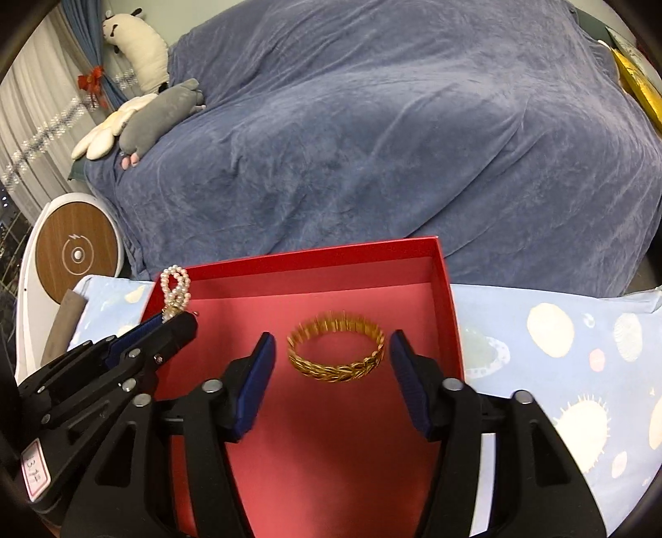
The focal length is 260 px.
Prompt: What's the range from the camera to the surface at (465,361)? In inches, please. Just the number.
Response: 5.7

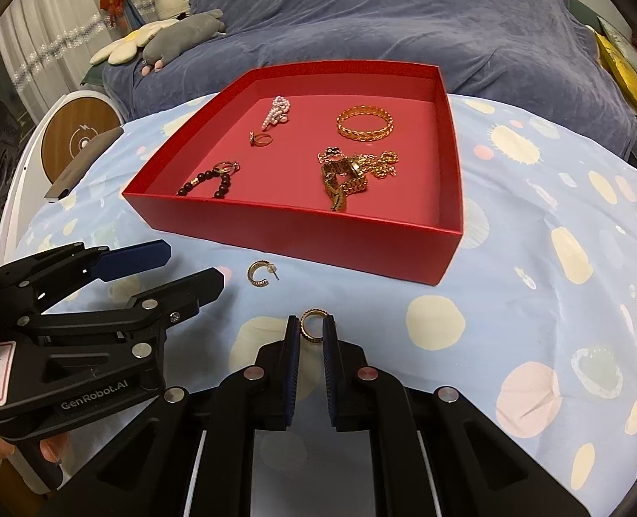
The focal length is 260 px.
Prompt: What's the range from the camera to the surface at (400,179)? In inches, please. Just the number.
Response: 7.4

